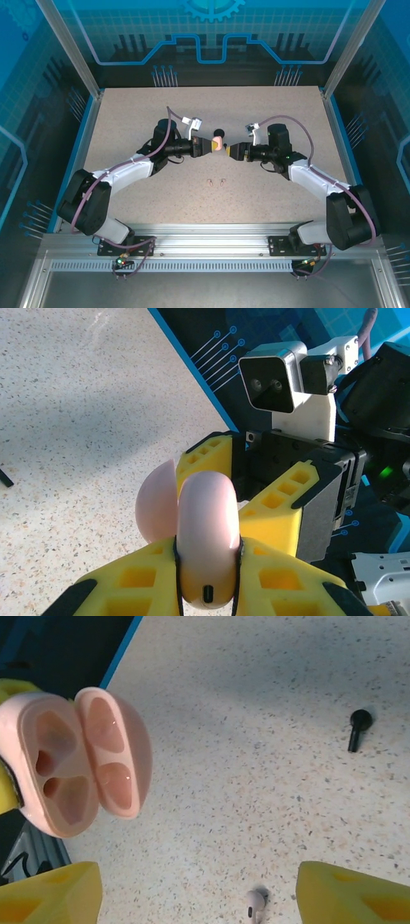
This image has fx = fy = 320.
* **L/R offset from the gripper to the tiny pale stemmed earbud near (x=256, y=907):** 45 millimeters right.
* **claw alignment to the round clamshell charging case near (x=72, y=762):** 42 millimeters left; 23 millimeters up.
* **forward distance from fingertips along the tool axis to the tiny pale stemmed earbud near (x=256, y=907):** 99 millimeters.
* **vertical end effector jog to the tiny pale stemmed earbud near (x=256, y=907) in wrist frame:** 136 millimeters down.
